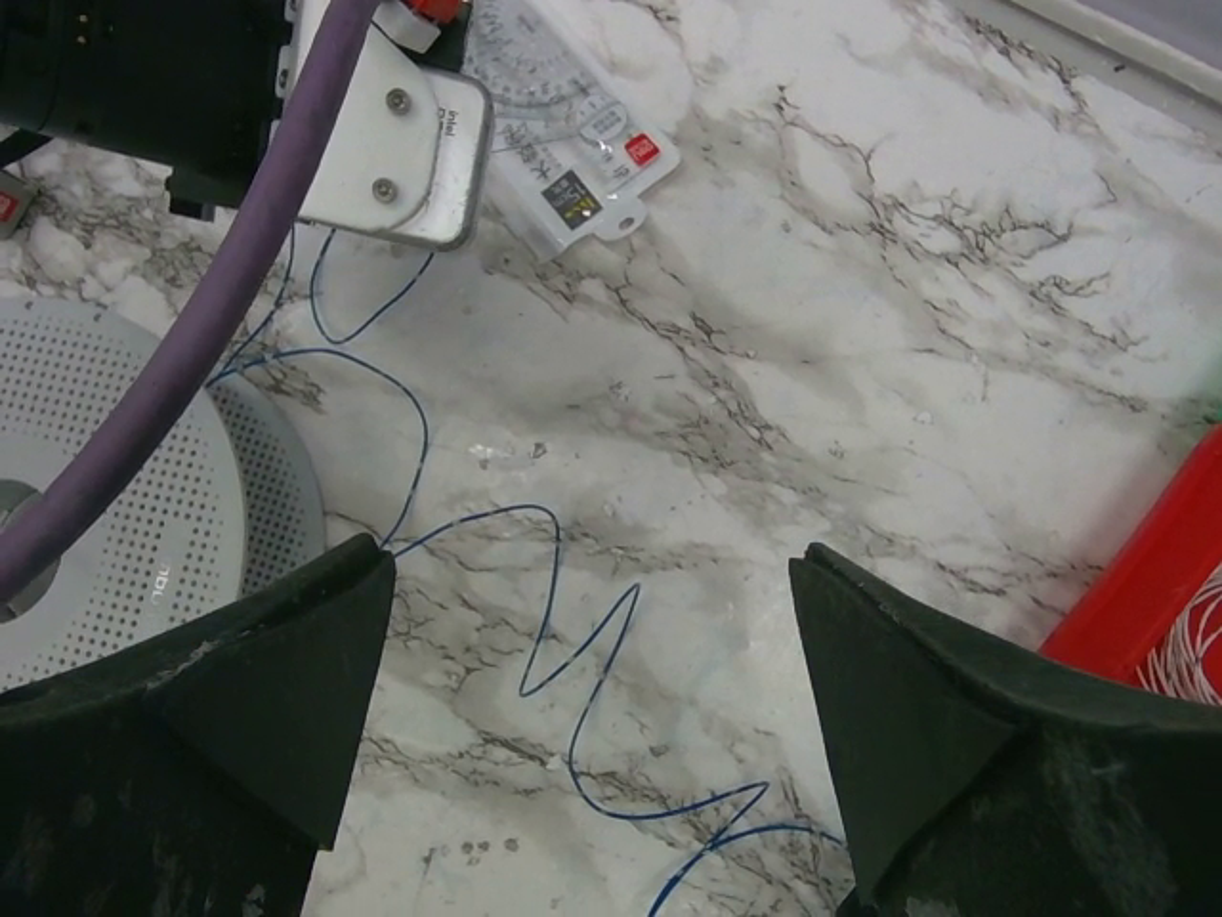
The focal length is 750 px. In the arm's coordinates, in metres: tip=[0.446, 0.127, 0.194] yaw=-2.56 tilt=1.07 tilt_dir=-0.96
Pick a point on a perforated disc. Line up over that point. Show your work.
Perforated disc: pixel (159, 562)
Where the gripper would land: (631, 589)
Error right in the picture ~ -0.169 m
Error up in the picture ~ 0.009 m
Picture right, in the arm's axes = (cos(yaw), sin(yaw)) = (cos(-2.56), sin(-2.56)) = (-0.836, -0.549)
Picture up, in the arm's axes = (-sin(yaw), cos(yaw)) = (0.549, -0.836)
Move = error right * picture right + error up * picture up = -0.169 * (-0.836, -0.549) + 0.009 * (0.549, -0.836) = (0.146, 0.085) m
New position = tip + move = (0.446, 0.127) + (0.146, 0.085) = (0.592, 0.212) m
Distance to move = sqrt(0.146**2 + 0.085**2) = 0.169 m
Lined up to begin with (within 0.02 m)? 0.169 >= 0.02, so no
